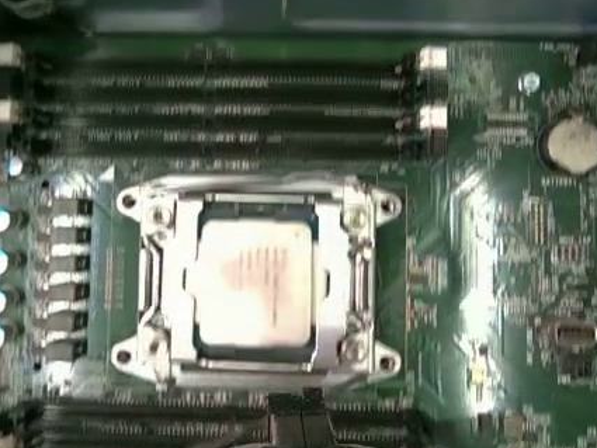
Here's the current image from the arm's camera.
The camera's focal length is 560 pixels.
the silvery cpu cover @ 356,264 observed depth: 7.8 inches.
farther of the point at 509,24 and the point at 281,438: The point at 509,24.
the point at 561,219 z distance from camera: 8.2 inches.
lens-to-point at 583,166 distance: 8.0 inches.
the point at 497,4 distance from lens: 7.2 inches.
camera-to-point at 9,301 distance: 7.6 inches.
